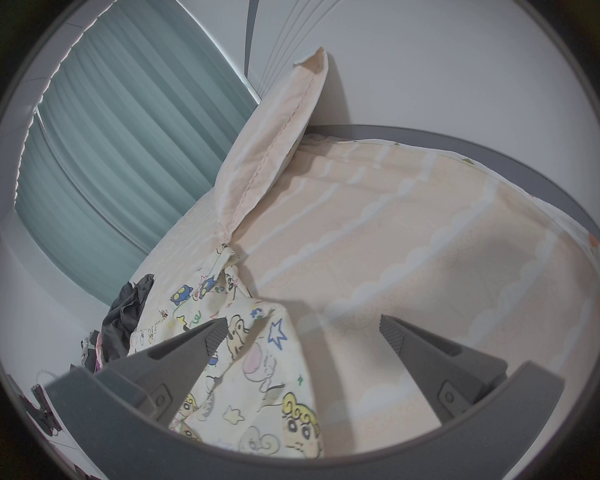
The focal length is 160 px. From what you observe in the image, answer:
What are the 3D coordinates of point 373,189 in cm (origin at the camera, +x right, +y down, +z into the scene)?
(9.4, -6.4, 19.1)

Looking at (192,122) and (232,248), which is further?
(192,122)

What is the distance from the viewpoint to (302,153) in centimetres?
36.8

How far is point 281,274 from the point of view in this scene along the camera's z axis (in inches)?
7.41

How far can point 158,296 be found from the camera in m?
0.363

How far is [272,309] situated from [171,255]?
613 mm

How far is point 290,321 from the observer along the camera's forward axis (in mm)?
125

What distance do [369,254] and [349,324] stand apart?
0.219 feet

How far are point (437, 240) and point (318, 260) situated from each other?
0.117 meters

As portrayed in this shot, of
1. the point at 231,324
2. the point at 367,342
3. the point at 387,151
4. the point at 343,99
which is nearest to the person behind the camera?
the point at 367,342

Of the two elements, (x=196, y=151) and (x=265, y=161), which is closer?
(x=265, y=161)

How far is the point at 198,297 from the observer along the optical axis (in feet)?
0.695

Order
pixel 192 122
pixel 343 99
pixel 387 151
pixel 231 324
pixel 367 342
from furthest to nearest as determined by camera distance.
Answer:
pixel 192 122 → pixel 343 99 → pixel 387 151 → pixel 231 324 → pixel 367 342

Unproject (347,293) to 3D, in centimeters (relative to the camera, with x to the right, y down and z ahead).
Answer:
(4.3, 4.8, 13.7)

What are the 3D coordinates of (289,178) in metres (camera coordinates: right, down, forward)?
(-0.021, -0.132, 0.336)

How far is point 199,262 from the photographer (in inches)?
12.75

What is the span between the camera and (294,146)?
295 millimetres

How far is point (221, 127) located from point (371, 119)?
1.330 metres

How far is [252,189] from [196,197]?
1.302 m

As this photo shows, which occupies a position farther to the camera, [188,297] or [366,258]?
[188,297]

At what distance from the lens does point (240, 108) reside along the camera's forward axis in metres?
1.048

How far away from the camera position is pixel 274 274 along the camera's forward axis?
0.194 metres

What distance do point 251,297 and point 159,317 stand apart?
12.32 inches
